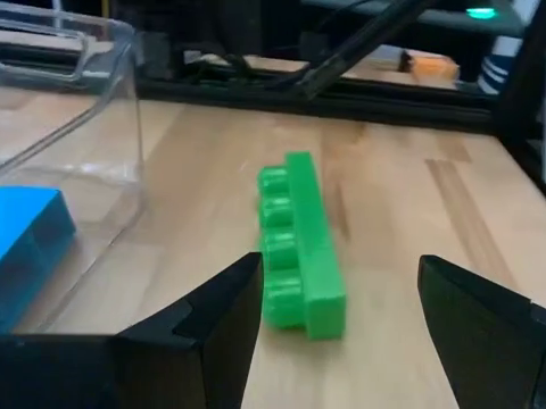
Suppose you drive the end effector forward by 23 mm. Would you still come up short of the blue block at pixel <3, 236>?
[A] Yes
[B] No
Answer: A
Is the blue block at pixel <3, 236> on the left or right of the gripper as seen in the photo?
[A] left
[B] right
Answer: A
